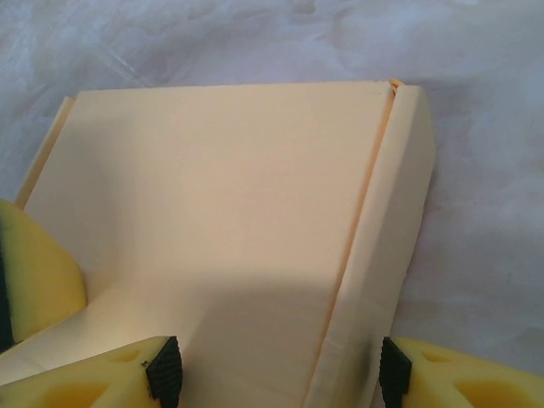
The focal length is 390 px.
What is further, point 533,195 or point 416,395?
point 533,195

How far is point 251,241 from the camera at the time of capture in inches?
4.17

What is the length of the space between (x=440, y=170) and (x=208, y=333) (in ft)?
0.286

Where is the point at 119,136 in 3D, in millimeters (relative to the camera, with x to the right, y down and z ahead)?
(-57, -25, 144)

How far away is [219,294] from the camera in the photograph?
0.345ft

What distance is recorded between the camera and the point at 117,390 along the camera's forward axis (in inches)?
2.57

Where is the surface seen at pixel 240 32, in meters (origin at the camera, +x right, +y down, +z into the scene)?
(-0.016, -0.088, 0.200)

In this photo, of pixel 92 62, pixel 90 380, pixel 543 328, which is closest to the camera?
pixel 90 380

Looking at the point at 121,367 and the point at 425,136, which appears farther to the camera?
the point at 425,136

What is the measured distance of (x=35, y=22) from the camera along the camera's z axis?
1.140 ft

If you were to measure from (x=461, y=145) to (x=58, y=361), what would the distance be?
0.146 meters

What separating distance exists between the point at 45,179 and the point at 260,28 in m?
0.121

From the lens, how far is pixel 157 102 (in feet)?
0.465

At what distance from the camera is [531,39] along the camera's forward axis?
12.4cm

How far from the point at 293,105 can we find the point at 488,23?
0.263ft

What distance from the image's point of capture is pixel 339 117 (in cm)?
10.7

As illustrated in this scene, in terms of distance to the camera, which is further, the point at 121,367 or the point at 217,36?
the point at 217,36

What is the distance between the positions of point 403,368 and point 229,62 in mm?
164

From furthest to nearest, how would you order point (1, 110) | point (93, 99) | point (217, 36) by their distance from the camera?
point (1, 110) > point (217, 36) > point (93, 99)

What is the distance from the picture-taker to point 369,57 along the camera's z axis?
6.06 inches

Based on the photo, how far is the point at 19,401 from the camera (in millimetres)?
62

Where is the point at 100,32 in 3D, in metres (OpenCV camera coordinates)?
(-0.122, -0.122, 0.277)

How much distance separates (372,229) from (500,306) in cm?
4.3
